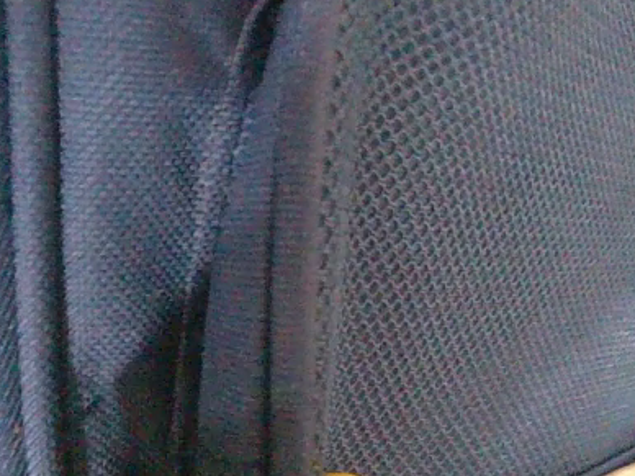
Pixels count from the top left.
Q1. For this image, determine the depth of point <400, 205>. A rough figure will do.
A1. approximately 10 centimeters

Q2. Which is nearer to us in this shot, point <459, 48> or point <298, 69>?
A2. point <298, 69>

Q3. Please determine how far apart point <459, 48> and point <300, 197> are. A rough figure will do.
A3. approximately 4 centimeters

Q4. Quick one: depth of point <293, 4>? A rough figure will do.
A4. approximately 8 centimeters

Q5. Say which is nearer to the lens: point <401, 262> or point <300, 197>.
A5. point <300, 197>

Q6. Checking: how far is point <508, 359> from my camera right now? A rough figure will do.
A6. approximately 13 centimeters

